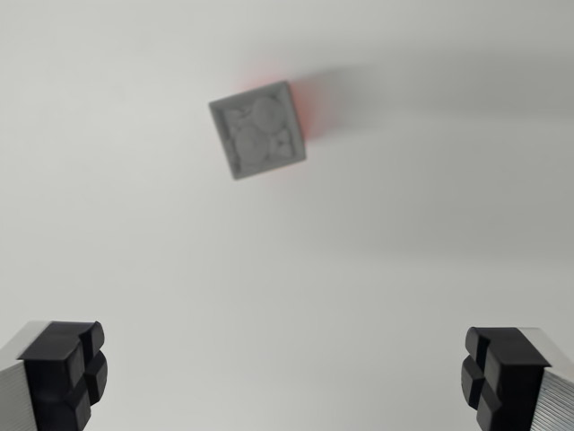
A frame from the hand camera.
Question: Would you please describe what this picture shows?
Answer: The picture looks down on a small block with a raised pattern on its top face, resting on a plain pale surface with soft shadows and a reddish glow beside it, while gripper fingers show at the lower corners.

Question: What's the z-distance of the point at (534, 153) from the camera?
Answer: Its depth is about 41.4 cm.

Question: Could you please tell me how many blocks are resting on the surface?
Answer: There is one block on the surface.

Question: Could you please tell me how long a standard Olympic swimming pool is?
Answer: 50 metres

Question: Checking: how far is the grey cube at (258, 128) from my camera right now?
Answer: The depth is 31.2 cm.

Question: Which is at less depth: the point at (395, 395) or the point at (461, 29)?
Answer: The point at (461, 29) is in front.

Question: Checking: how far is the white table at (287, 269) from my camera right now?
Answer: Approximately 45.3 cm.

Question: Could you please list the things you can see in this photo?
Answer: A grey cube-like block, a pale surface and two black gripper fingertips are in view.

